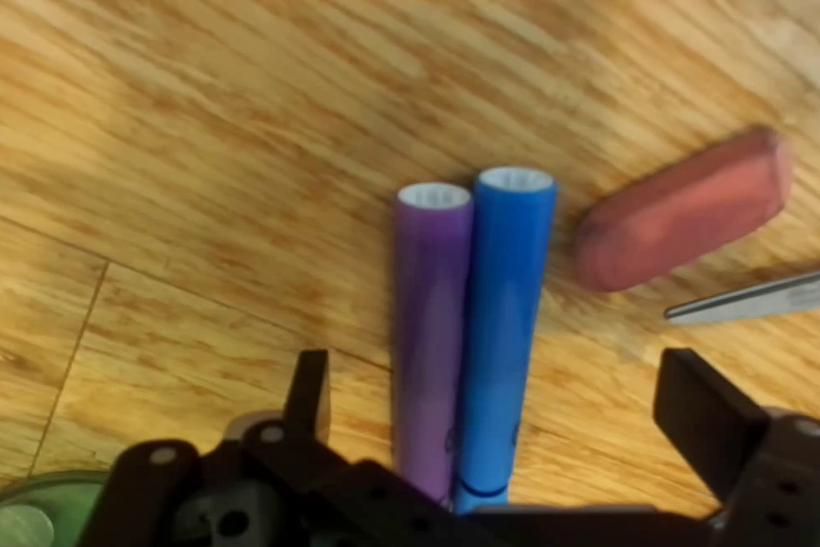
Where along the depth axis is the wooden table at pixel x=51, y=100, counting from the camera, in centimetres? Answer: 12.7 centimetres
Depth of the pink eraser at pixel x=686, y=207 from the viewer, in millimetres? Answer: 139 millimetres
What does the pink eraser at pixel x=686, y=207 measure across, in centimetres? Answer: 2.2 centimetres
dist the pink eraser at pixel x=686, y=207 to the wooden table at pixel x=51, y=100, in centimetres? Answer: 14.0 centimetres
